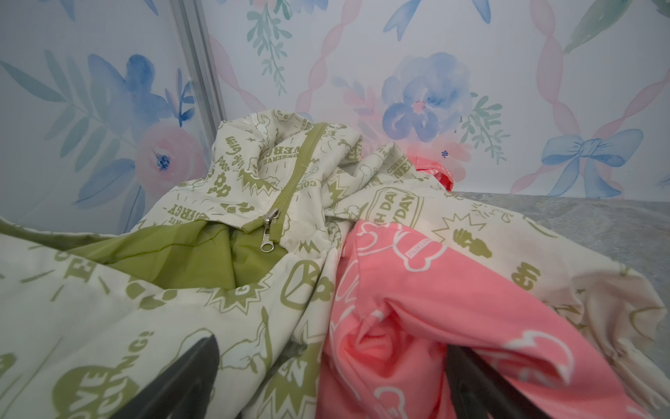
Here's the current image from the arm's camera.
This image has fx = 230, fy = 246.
Query: what is distance of the point at column 157, row 350 to the camera
Report lengths in mm.
Result: 117 mm
Query: Give me the depth of the point at column 106, row 353. Report lengths in mm.
Result: 113 mm
Query: how far apart the point at column 313, row 43 and the point at column 106, row 353
Report lengths in mm.
Result: 446 mm
Query: Kindly provide the distance between the point at column 69, row 149 and the point at column 275, row 84. Report lengths in mm.
Result: 303 mm
Query: Determine whether the point at column 275, row 84 or the point at column 69, row 149 is closer to the camera.
Result: The point at column 69, row 149
Query: Tell me how far it is between the point at column 351, row 237 and the point at column 157, row 350. Report lengths in mm.
Result: 123 mm
